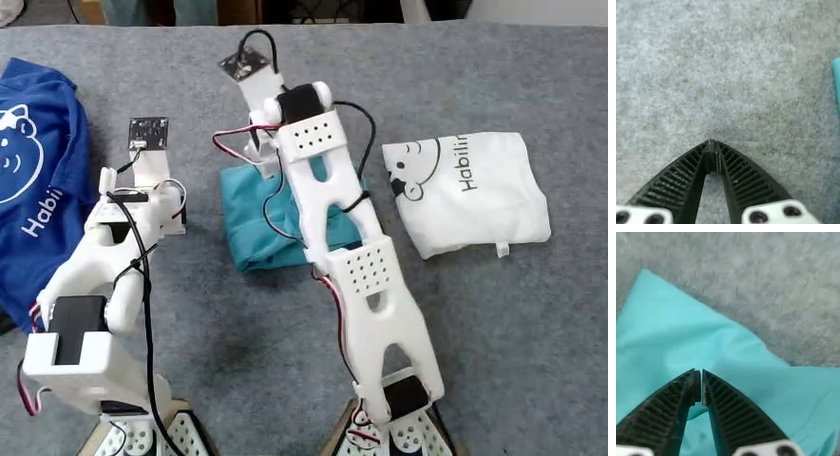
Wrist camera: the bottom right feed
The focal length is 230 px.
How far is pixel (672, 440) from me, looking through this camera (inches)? 3.5 inches
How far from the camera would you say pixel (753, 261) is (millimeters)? 157 millimeters
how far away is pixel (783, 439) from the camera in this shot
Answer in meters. 0.084 meters
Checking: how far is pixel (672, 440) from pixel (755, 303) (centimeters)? 10.8 centimeters
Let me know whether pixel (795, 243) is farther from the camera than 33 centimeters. Nope
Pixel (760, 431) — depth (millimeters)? 89 millimeters
